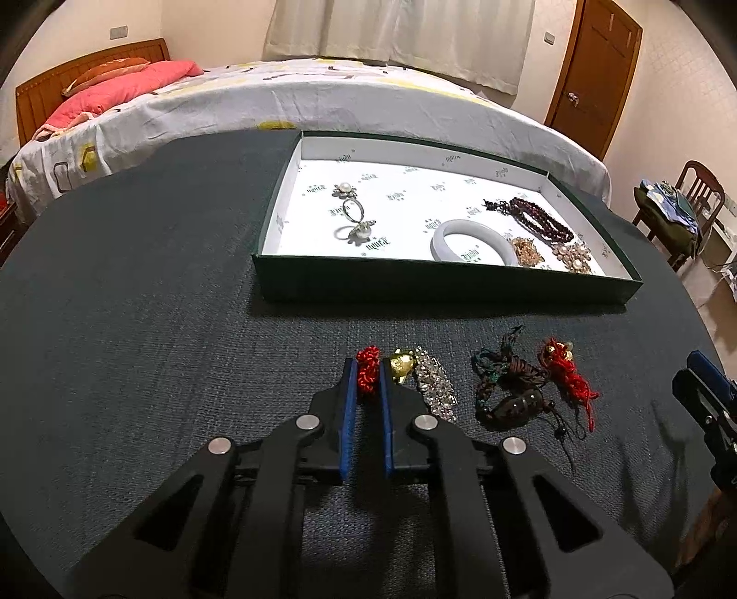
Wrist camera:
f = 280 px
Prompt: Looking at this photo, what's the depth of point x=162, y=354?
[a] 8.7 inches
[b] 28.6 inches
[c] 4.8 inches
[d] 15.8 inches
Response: [c]

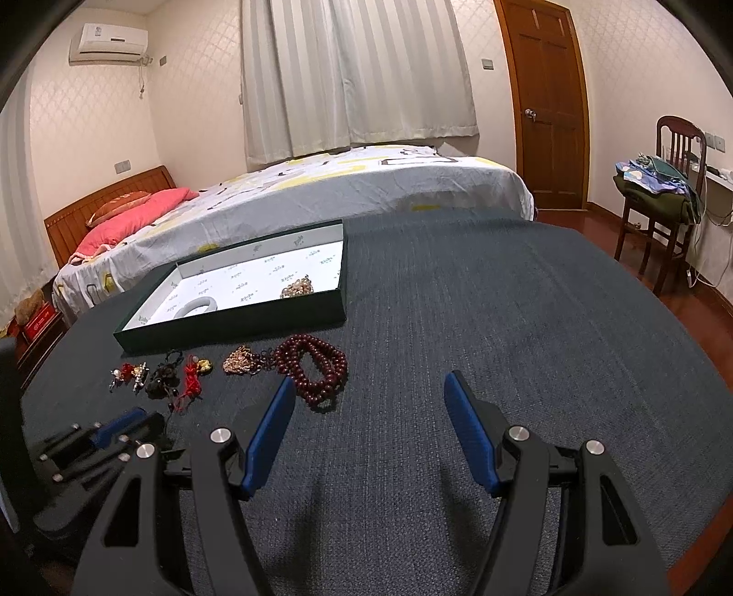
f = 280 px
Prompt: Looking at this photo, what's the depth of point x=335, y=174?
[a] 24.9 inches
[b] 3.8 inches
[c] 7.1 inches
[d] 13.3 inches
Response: [a]

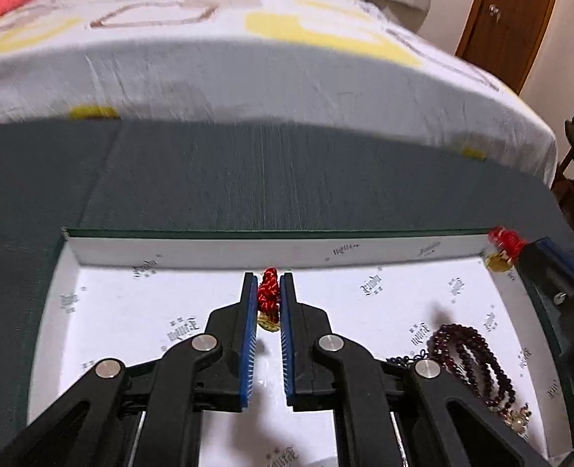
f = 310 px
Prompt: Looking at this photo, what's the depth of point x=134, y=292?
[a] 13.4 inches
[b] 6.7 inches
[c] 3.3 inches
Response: [b]

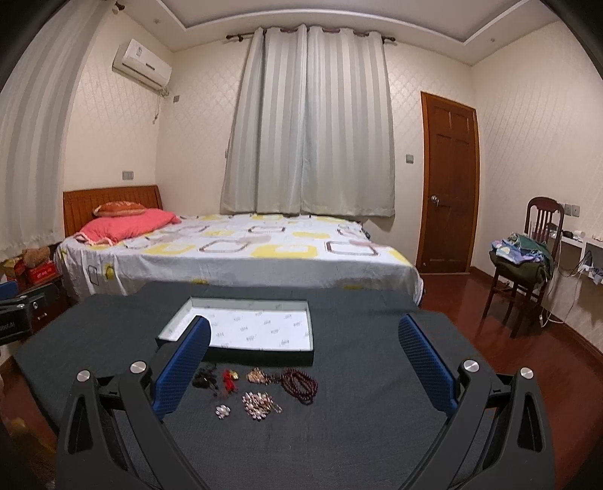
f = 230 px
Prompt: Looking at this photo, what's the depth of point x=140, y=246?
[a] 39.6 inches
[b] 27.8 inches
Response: [a]

